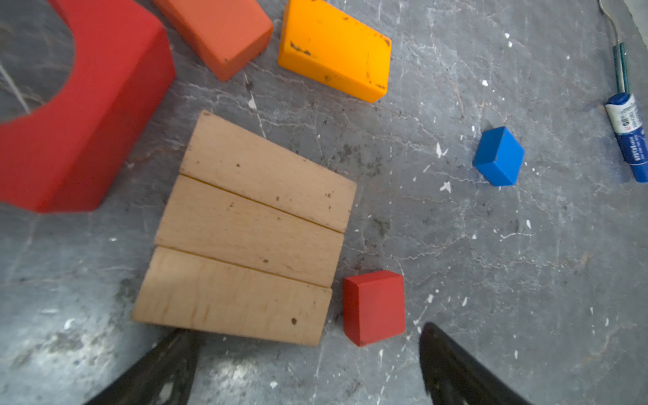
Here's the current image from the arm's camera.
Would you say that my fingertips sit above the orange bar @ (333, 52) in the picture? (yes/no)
no

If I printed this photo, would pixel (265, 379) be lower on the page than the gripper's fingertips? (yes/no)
yes

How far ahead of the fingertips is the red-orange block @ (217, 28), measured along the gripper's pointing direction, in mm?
around 45 mm

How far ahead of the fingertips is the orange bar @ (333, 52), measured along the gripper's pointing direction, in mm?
around 66 mm

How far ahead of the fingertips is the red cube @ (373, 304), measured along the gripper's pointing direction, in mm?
around 20 mm

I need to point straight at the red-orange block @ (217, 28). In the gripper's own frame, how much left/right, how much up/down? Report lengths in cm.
left: 3.4 cm; up: 10.5 cm

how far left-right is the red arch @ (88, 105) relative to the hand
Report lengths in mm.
left: 59 mm

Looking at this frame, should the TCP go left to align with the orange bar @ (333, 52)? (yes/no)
no

